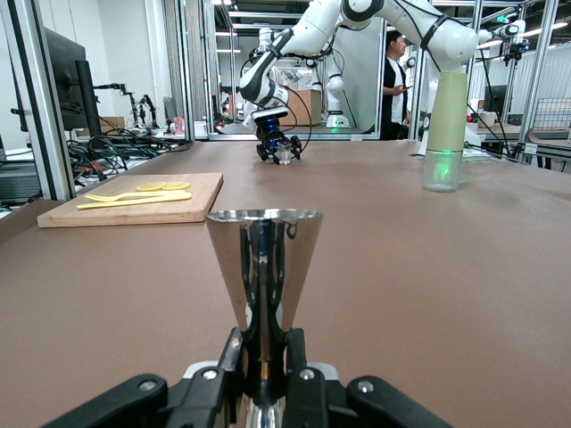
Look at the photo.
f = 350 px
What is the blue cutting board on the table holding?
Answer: The board is light wood rather than blue, and it holds yellow utensils.
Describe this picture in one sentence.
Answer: A gripper holds a shiny metal jigger over a brown table with a wooden board, yellow utensils and a green-and-clear container, while a white robot arm and a person are visible in the background.
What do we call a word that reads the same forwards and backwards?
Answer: A palindrome
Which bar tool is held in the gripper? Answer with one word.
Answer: Jigger
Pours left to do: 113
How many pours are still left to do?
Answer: 113 pours
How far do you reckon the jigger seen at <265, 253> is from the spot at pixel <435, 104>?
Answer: 70.6 centimeters
